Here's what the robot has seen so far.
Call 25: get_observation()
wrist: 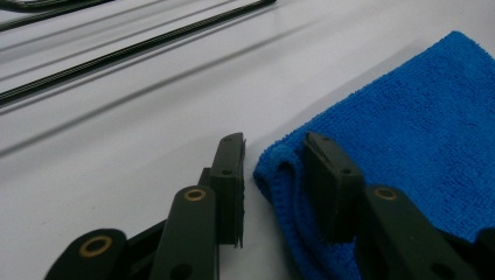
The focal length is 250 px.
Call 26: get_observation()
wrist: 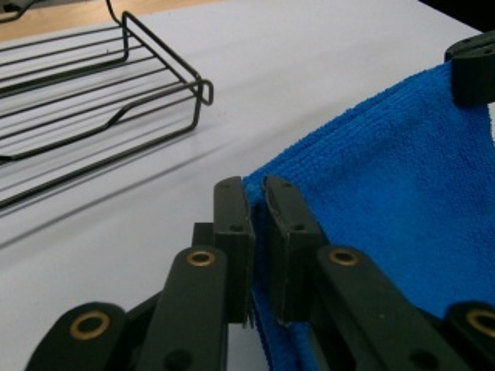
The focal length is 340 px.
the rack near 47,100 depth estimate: 9.3in
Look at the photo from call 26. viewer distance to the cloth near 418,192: 5.9in
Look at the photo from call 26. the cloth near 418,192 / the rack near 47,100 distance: 9.8in
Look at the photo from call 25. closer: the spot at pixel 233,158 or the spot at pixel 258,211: the spot at pixel 233,158
